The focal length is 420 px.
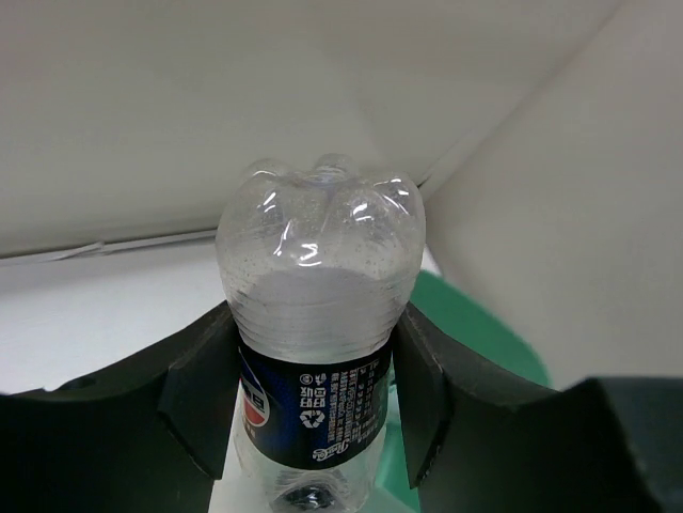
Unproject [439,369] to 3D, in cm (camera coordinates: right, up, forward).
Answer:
(2.1, -2.2, 8.4)

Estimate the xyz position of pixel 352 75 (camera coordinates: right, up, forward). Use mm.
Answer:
(22, 208, 470)

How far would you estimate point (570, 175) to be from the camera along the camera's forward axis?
62.9 cm

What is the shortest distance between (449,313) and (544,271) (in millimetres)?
337

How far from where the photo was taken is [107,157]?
0.433 metres

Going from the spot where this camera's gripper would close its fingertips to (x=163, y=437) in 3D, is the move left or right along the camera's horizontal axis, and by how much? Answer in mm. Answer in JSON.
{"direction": "left", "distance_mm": 27}

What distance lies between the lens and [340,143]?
580 millimetres

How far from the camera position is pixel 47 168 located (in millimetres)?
414

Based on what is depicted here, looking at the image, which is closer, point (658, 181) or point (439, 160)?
point (658, 181)

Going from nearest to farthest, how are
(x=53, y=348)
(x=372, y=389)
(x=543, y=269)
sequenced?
(x=372, y=389), (x=53, y=348), (x=543, y=269)

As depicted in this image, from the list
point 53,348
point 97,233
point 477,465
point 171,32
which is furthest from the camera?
point 97,233

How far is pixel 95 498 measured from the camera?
64 mm

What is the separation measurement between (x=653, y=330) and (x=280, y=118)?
1.898ft

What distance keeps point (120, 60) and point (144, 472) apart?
1.214ft

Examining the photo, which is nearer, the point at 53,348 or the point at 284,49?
the point at 284,49

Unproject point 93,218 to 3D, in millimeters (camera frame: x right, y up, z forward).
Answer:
(-294, 51, 509)

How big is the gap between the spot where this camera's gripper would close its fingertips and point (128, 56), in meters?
0.317

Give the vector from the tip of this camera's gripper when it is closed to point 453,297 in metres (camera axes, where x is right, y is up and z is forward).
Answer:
(0.129, -0.021, 0.282)

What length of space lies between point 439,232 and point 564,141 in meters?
0.298

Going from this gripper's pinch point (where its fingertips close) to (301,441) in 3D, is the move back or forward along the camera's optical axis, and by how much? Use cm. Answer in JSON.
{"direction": "back", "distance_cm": 3.0}

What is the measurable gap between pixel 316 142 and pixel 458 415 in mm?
523

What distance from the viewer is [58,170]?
16.58 inches

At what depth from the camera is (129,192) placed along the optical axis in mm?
495

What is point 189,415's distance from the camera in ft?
0.306

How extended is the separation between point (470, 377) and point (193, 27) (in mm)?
373

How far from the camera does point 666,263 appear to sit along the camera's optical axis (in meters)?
0.549

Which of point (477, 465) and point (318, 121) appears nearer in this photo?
point (477, 465)
